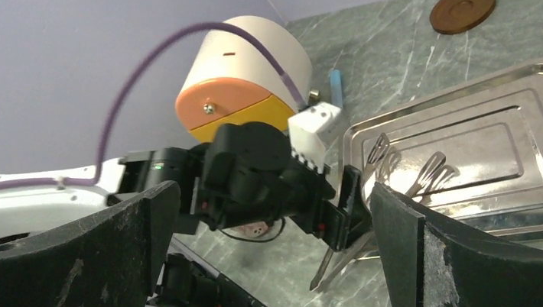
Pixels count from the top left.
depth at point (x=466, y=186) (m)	0.442
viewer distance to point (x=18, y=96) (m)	0.647
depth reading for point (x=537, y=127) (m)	0.418
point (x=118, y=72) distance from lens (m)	0.753
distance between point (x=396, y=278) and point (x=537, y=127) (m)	0.440
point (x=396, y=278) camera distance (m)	0.113
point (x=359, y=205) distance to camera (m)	0.382
